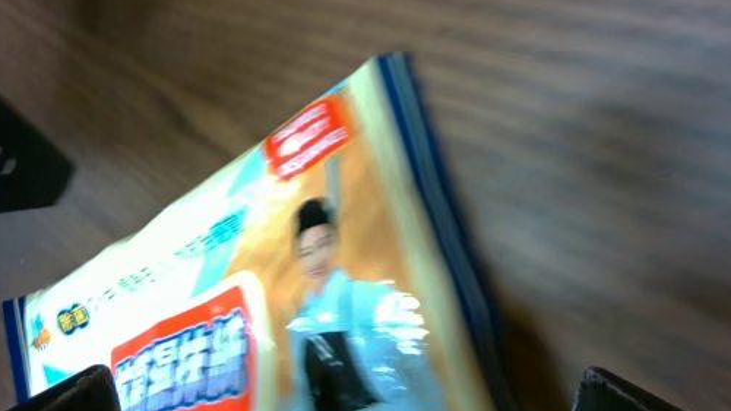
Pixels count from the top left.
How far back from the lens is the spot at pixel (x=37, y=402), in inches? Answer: Approx. 2.8 in.
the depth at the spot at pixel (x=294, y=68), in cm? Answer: Approx. 17.1 cm.
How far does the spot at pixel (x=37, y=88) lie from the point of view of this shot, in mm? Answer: Approx. 247 mm.
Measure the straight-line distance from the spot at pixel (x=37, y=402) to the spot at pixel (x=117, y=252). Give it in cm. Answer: Approx. 12.2 cm.
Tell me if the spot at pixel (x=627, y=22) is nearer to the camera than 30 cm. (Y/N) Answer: Y.
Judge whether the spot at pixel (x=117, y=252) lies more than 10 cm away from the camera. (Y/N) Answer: Y.
